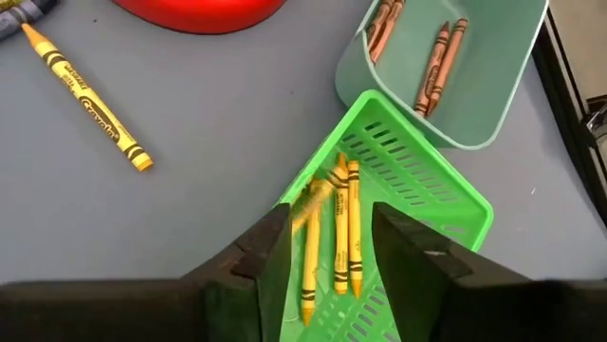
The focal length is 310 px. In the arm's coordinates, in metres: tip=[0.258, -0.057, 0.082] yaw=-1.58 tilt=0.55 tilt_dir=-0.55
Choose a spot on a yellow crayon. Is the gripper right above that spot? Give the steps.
Yellow crayon: at (49, 52)
Spot straight below the gripper: (277, 213)
Error right in the image: about -0.122 m
Error up in the image: about 0.082 m
Image right, in the arm's axes = (cos(yaw), sin(yaw)) = (cos(-1.58), sin(-1.58)) = (-0.009, -1.000)
Image up, in the arm's axes = (-sin(yaw), cos(yaw)) = (1.000, -0.009)
Move = error right * image right + error up * image up = -0.122 * (-0.009, -1.000) + 0.082 * (1.000, -0.009) = (0.083, 0.121) m
Goal = tip + move = (0.258, -0.057) + (0.083, 0.121) = (0.341, 0.064) m
Length of the move = sqrt(0.083^2 + 0.121^2) = 0.147 m
Lined up (within 0.02 m)? 0.147 >= 0.02, so no
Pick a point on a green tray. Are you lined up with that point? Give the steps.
Green tray: at (410, 179)
Spot straight below the gripper: (277, 213)
Error right in the image: about 0.082 m
Error up in the image: about 0.022 m
Image right, in the arm's axes = (cos(yaw), sin(yaw)) = (cos(-1.58), sin(-1.58)) = (-0.009, -1.000)
Image up, in the arm's axes = (-sin(yaw), cos(yaw)) = (1.000, -0.009)
Move = error right * image right + error up * image up = 0.082 * (-0.009, -1.000) + 0.022 * (1.000, -0.009) = (0.021, -0.082) m
Goal = tip + move = (0.258, -0.057) + (0.021, -0.082) = (0.279, -0.139) m
Length of the move = sqrt(0.021^2 + (-0.082)^2) = 0.085 m
Lined up (within 0.02 m)? 0.085 >= 0.02, so no
